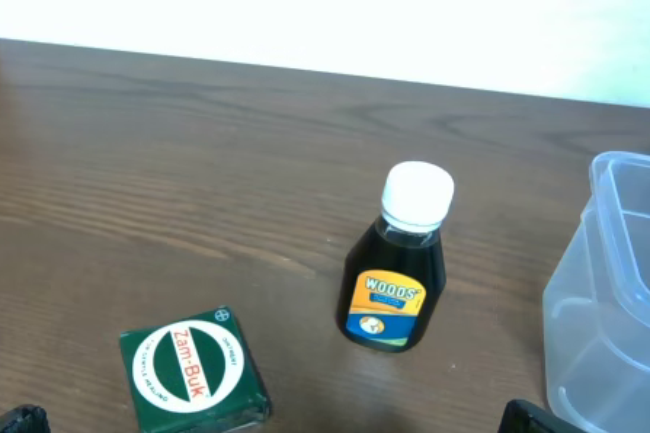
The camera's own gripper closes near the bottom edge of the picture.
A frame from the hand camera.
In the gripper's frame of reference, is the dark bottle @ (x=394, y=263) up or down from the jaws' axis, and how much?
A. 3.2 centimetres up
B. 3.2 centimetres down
B. 3.2 centimetres down
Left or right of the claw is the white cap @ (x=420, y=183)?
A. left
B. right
B. right
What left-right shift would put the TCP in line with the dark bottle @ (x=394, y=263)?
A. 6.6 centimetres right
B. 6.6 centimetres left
A. 6.6 centimetres right
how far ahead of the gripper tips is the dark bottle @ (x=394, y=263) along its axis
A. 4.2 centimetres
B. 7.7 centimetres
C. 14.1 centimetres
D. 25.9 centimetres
C. 14.1 centimetres
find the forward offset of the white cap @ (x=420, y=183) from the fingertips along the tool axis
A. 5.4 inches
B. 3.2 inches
A. 5.4 inches
